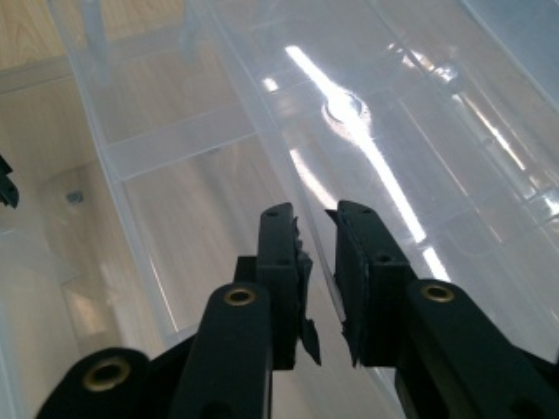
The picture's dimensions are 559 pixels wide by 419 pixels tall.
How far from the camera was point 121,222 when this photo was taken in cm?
30.3

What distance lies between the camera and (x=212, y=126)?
34.7 centimetres

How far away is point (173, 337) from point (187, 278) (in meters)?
0.044

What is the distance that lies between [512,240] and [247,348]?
330 millimetres

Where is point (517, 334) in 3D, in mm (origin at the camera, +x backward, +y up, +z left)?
(-285, -95, -182)

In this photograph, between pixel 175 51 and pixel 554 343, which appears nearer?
pixel 554 343

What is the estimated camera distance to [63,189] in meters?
0.313

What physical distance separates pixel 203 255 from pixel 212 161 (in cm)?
8.6

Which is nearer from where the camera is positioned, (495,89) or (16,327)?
(16,327)

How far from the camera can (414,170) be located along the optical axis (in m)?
0.337

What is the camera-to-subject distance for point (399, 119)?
0.359 meters

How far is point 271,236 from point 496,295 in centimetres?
27.7

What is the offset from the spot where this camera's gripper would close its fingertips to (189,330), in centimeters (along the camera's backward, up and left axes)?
(-16.1, -8.1, 7.5)

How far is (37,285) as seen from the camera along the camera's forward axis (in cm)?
28.0

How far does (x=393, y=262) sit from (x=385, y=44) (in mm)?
382

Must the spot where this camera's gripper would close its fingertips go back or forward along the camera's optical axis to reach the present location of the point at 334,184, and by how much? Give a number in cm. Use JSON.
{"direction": "forward", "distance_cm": 21.5}

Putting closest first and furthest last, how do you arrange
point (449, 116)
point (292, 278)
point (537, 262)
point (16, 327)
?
1. point (292, 278)
2. point (16, 327)
3. point (537, 262)
4. point (449, 116)

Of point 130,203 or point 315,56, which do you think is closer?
point 130,203

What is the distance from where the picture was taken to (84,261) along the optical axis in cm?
29.1

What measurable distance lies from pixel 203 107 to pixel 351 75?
0.490 feet

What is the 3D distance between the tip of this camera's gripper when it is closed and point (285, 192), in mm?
215

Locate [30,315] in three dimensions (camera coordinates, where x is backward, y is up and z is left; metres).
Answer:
(-0.271, -0.075, 0.177)

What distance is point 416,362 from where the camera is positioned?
69 millimetres

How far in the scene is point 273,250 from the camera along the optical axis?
8.4cm

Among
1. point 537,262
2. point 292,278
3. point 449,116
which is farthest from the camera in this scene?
point 449,116

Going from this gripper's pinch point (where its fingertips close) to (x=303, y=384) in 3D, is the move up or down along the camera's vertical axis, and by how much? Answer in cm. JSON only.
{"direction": "down", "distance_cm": 11.7}

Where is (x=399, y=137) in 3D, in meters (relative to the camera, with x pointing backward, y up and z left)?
(-0.351, 0.067, -0.111)
